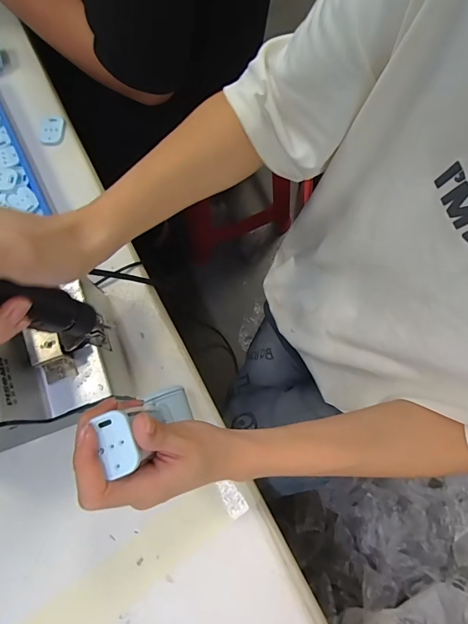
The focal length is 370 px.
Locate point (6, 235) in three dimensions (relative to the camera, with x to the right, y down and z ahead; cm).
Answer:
(-10.6, -3.6, 17.4)

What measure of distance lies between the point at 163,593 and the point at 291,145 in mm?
420

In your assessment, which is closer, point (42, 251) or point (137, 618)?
point (42, 251)

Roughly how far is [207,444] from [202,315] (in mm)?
845

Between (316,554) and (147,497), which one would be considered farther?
(316,554)

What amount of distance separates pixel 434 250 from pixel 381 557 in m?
0.99

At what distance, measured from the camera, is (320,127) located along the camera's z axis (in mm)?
298

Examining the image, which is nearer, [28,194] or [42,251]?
[42,251]

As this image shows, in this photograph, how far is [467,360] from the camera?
310 mm

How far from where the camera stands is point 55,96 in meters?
0.47

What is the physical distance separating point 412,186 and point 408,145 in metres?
0.03

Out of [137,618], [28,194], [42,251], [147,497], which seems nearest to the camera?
[42,251]

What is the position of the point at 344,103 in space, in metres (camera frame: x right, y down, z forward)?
(0.081, -0.152, 0.272)

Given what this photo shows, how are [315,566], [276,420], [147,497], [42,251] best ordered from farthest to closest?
[315,566], [276,420], [147,497], [42,251]

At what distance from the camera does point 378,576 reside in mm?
948

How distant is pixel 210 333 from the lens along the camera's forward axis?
1.09 metres

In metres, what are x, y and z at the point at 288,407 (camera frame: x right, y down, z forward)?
(0.072, 0.127, 0.496)

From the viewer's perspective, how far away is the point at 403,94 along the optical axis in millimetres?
235

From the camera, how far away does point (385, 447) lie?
0.33 metres

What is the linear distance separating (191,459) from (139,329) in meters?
0.18

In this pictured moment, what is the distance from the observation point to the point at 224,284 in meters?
1.18

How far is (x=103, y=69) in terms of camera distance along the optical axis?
453mm

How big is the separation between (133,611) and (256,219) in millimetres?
960
